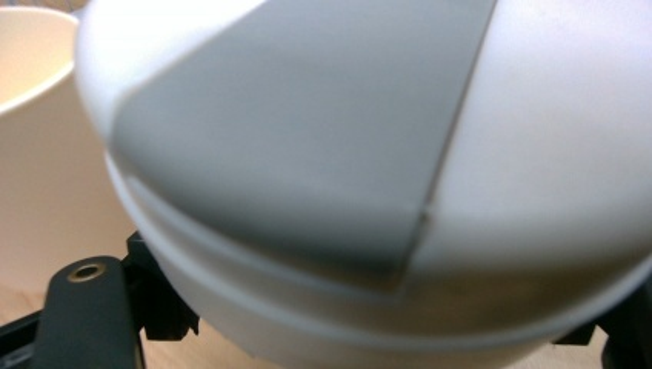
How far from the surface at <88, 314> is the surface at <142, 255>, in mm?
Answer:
Approx. 21 mm.
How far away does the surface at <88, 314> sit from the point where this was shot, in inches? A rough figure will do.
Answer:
Approx. 2 in.
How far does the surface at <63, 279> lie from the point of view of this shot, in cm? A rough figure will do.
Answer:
Approx. 6 cm.
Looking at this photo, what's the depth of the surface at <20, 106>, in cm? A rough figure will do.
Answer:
Approx. 11 cm.
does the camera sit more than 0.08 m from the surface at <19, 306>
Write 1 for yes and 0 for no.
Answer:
1
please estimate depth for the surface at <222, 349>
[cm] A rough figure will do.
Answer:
Approx. 14 cm.
